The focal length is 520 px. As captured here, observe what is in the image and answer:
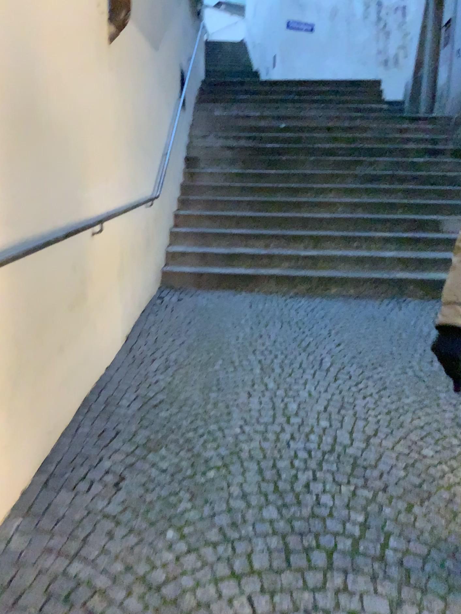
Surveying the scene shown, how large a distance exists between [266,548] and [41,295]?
1.15m

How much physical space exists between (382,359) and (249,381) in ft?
2.95

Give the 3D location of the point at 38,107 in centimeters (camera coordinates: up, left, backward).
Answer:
(70, 67, -181)

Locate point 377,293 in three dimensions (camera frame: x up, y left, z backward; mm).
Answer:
(118, -1272, -4523)

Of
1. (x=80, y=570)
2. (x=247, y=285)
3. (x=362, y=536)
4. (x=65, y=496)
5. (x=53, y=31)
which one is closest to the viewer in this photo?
(x=80, y=570)

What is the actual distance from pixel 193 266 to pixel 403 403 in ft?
8.79

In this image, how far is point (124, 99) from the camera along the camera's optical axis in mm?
2997

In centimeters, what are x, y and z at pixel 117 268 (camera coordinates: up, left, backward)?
(22, 65, -300)

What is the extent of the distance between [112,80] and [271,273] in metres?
2.45

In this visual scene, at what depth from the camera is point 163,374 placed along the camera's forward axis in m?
2.85

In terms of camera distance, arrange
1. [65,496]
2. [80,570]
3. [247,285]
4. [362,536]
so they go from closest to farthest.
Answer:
[80,570] → [362,536] → [65,496] → [247,285]

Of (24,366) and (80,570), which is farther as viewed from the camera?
(24,366)

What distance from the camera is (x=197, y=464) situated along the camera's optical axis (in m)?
2.05

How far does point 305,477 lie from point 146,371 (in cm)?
117

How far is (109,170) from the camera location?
8.93 feet

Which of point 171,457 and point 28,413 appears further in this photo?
point 171,457

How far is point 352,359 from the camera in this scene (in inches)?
125

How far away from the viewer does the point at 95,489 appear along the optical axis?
1861 millimetres

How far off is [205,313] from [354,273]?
5.39 ft

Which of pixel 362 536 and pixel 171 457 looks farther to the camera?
pixel 171 457

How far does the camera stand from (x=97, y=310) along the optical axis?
104 inches

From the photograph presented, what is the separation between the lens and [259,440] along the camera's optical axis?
7.40 ft

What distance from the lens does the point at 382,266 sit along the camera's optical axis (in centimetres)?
494
